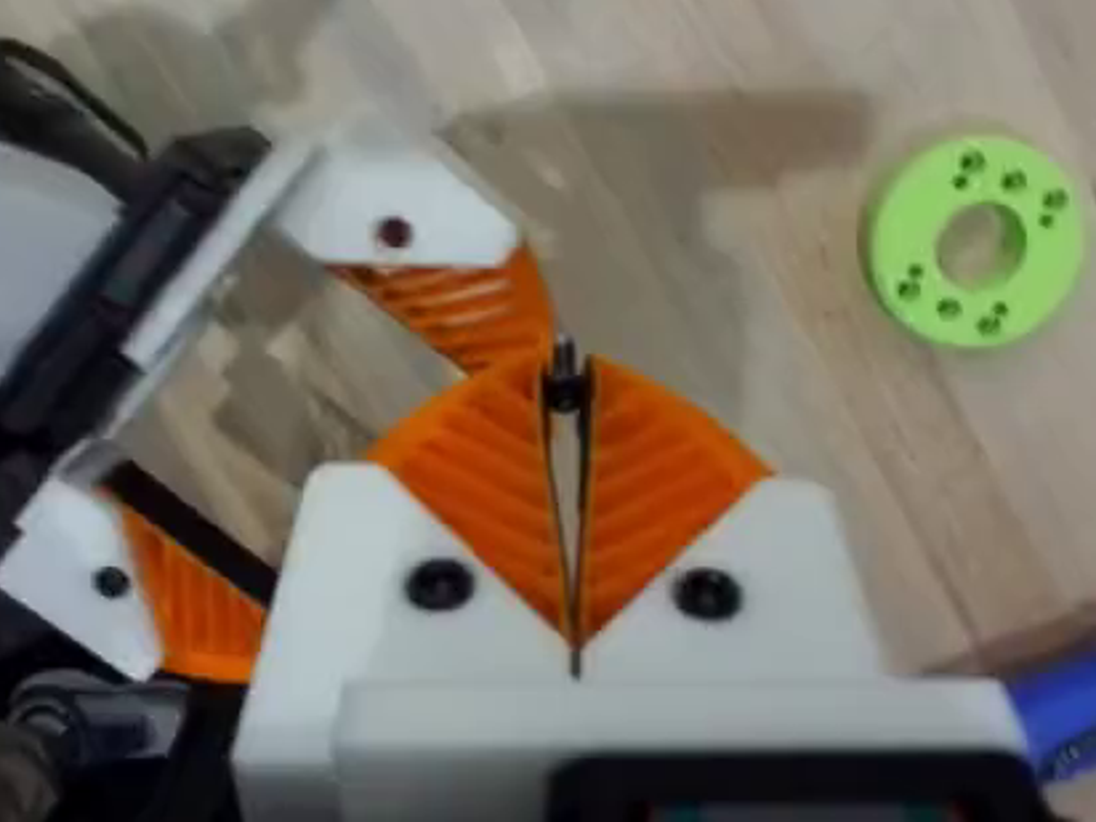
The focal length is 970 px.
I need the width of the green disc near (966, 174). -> around 0.089 m
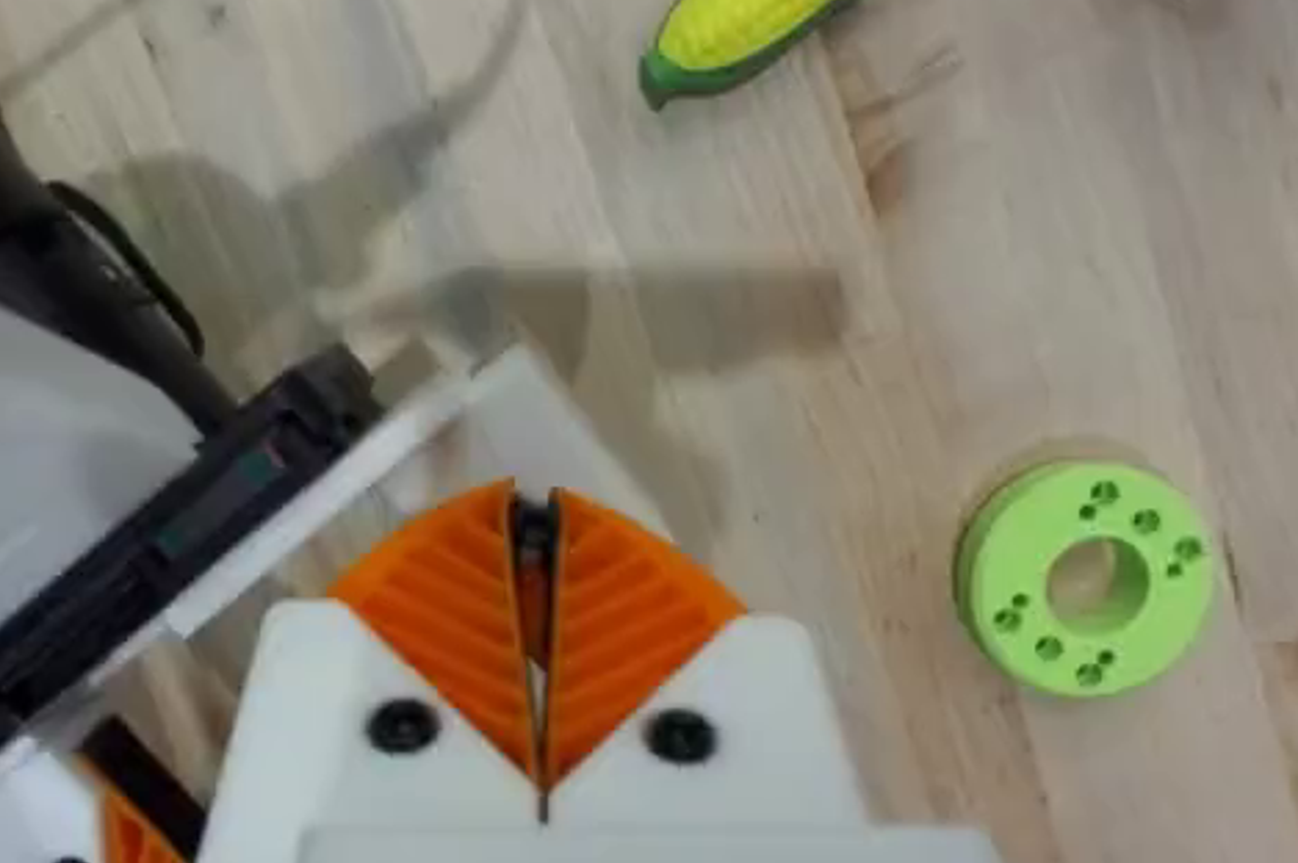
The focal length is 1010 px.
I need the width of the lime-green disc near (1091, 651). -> around 0.090 m
